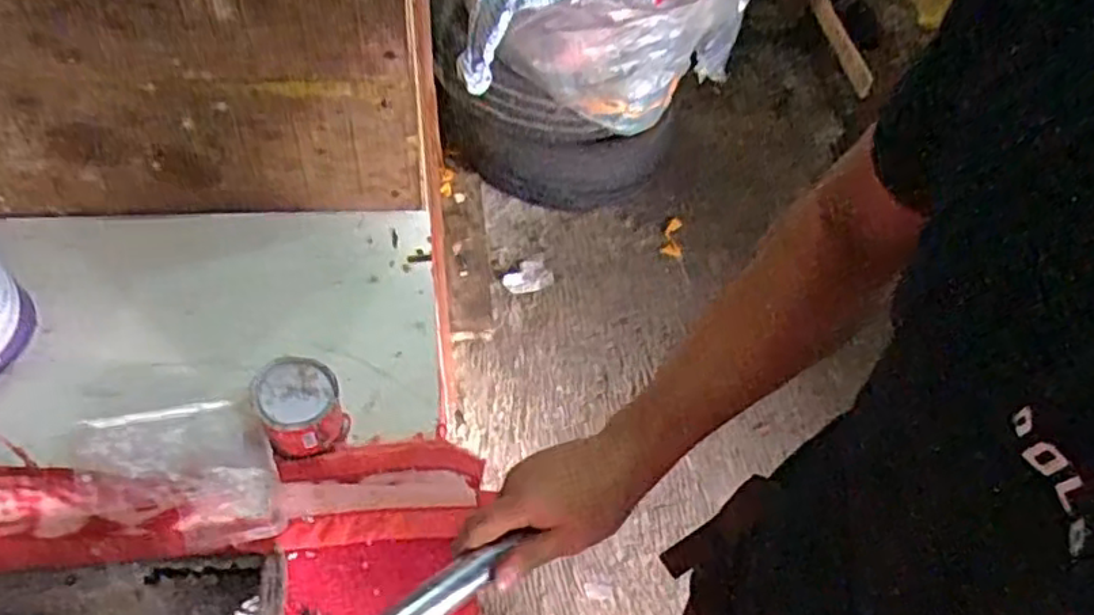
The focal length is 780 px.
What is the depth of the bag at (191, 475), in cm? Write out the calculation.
Edge pixels: (75, 472), (279, 472)
Real span ≈ 17.6 cm
Span in pixels = 279 − 75 = 204 px
Depth = focal length × real span ÷ span in pixels = 780 × 17.6 ÷ 204 = 67.3 cm
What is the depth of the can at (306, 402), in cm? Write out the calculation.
Edge pixels: (282, 357), (313, 456)
Real span ≈ 9.3 cm
Span in pixels = √((313 − 282)² + (456 − 357)²) = 104 px
Depth = focal length × real span ÷ span in pixels = 780 × 9.3 ÷ 104 = 69.8 cm
